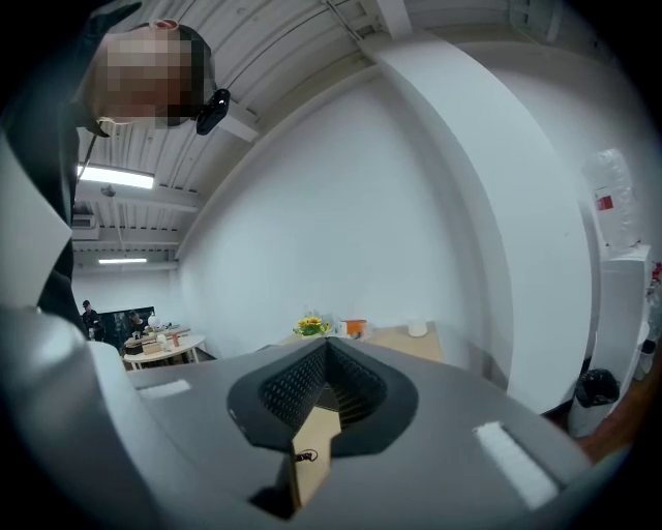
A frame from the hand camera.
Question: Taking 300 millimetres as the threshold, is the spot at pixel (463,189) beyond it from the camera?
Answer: yes

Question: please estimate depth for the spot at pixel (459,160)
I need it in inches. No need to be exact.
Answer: Close to 21 inches.

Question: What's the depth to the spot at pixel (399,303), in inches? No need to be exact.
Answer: Roughly 33 inches.

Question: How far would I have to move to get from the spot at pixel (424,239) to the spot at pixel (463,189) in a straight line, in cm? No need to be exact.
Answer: I get 35 centimetres.

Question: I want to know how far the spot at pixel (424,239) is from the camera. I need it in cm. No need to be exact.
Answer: It's about 78 centimetres away.

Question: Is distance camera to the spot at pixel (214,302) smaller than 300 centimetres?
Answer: yes

